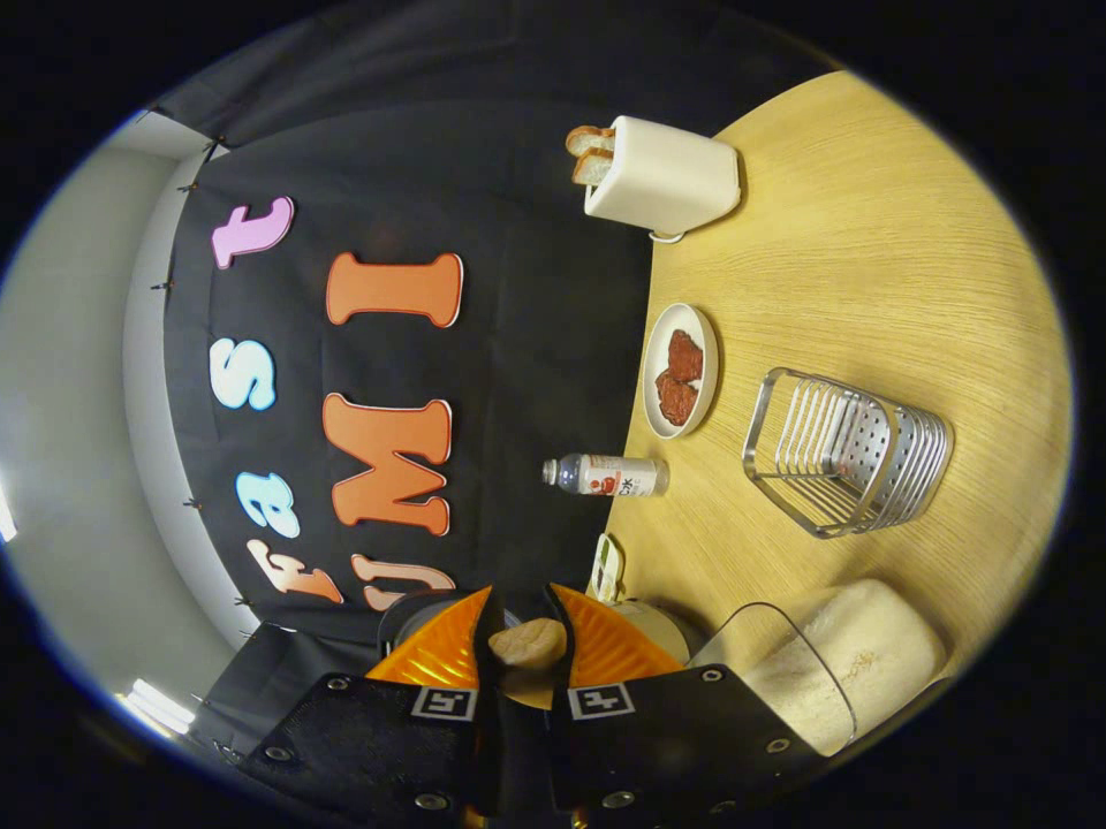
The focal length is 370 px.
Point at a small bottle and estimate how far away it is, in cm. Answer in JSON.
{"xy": [607, 476], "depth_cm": 51.9}
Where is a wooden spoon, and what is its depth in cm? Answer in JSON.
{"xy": [525, 646], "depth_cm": 9.3}
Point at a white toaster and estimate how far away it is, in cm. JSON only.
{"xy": [664, 180], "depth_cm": 28.3}
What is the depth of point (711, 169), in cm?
26.6
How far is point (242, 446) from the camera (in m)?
0.775
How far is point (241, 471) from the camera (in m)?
0.798
